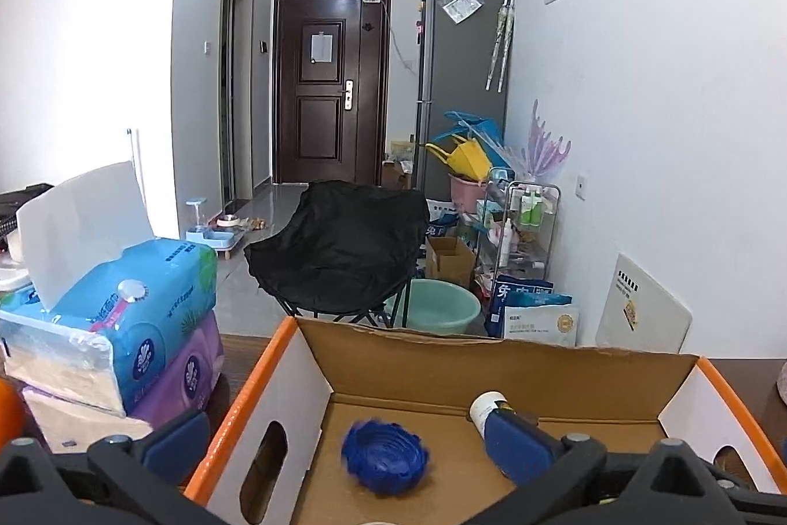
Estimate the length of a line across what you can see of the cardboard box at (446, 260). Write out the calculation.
Real size ≈ 23.0 cm
Opposite edges: (426, 257), (473, 265)
Size in pixels = √((473 − 426)² + (265 − 257)²) = 48 px
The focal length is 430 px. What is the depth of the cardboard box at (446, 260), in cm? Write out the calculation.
Distance = focal length × real size / size in pixels = 430 × 23.0 / 48 = 206.0 cm
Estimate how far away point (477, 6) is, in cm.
213.3
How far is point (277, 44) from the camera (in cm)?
379.9
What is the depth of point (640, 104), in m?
1.01
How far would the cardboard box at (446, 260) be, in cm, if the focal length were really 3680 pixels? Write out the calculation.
Distance = focal length × real size / size in pixels = 3680 × 23.0 / 48 = 1763.3 cm
